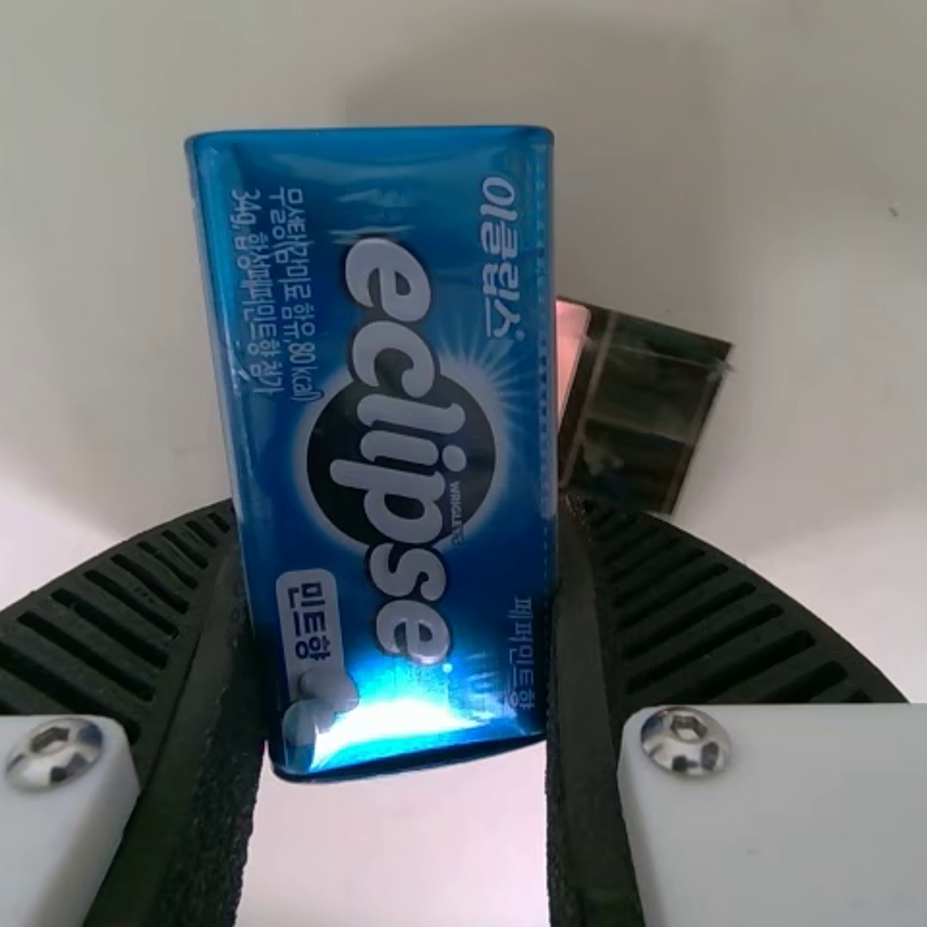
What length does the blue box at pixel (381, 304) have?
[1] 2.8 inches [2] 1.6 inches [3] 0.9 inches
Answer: [1]
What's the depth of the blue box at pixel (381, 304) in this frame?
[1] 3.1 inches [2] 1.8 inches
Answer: [1]
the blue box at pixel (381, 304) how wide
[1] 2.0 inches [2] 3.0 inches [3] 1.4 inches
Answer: [3]
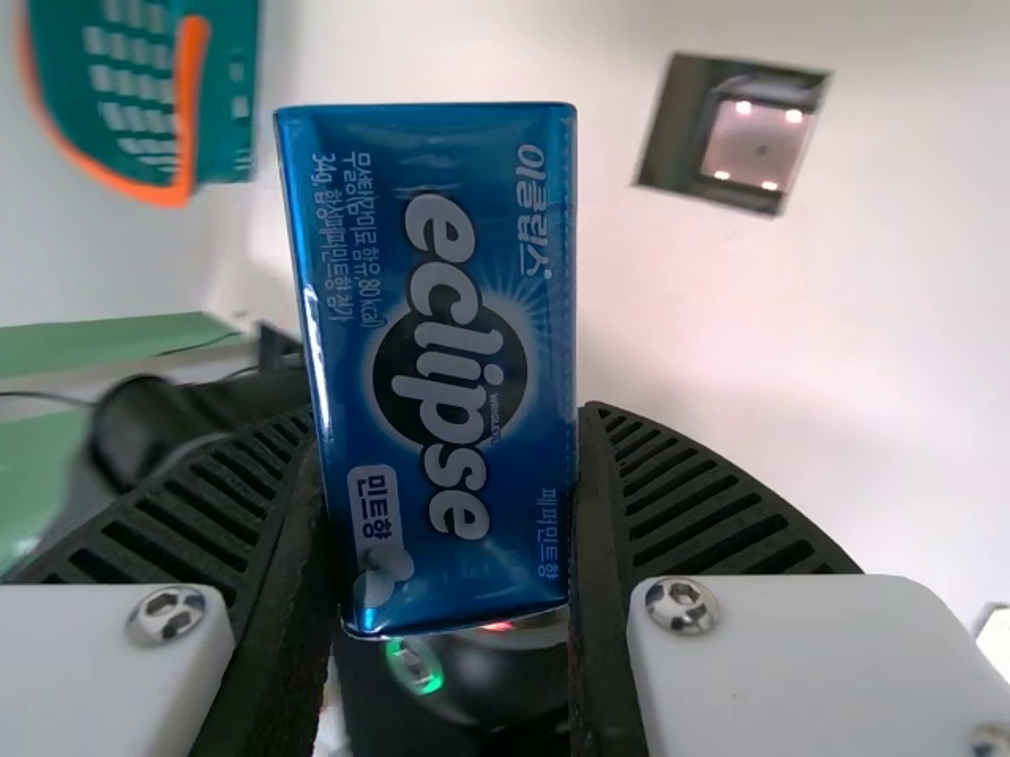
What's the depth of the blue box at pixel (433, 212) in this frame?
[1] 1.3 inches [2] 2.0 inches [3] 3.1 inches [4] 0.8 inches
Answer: [3]
